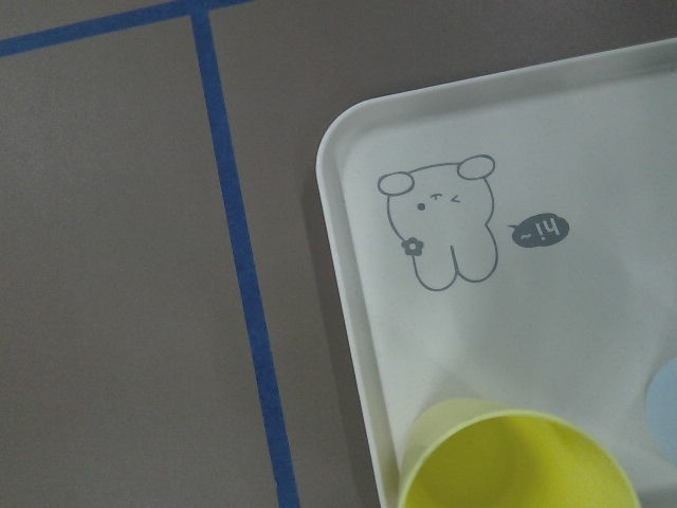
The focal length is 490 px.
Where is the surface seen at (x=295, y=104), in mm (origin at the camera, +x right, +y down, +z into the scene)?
(-23, -81, 260)

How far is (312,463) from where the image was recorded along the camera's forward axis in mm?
240

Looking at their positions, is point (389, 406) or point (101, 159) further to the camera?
point (101, 159)

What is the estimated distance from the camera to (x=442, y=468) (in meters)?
0.236

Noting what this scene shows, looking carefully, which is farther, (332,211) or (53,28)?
(53,28)

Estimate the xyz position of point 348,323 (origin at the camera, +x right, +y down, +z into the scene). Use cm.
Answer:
(0.5, 3.2, 23.5)

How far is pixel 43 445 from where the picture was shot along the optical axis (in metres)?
0.246

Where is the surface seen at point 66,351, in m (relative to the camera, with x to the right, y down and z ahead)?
(-0.139, 0.049, 0.251)

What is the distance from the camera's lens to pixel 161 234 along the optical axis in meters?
0.255

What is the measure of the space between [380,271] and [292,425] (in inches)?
3.45

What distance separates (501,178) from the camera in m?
0.250

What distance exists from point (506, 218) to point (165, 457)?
0.208 meters

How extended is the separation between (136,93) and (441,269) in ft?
0.611

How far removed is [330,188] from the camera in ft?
0.818

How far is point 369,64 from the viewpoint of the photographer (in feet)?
0.856

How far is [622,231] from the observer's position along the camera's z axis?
0.245m

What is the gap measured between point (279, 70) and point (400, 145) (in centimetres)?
7.6

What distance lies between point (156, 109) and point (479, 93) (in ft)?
0.558

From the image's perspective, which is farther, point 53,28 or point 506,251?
point 53,28

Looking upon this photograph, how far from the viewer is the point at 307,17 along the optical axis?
26.5cm

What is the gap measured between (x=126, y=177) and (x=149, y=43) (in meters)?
0.075
